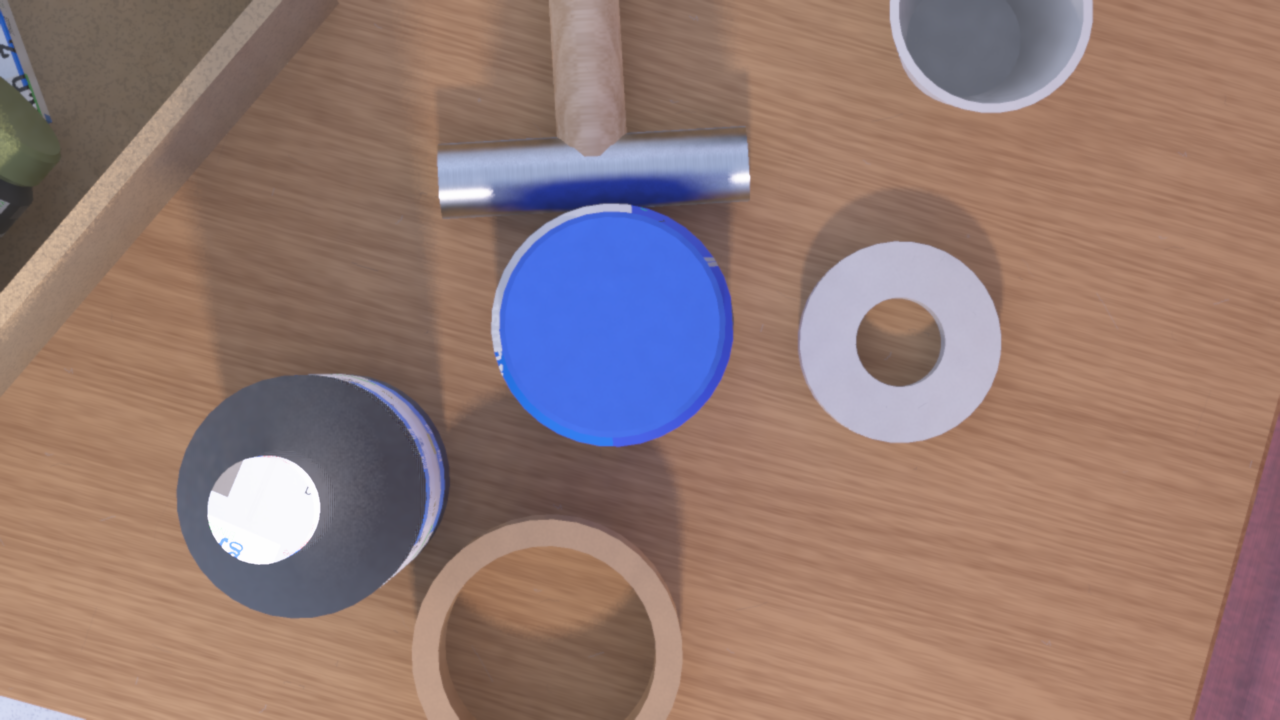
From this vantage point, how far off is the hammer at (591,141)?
1.34 m
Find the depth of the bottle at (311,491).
1.06 m
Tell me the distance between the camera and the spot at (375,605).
1.36 m
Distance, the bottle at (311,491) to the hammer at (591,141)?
0.31 m
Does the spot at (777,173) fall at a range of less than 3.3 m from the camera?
Yep
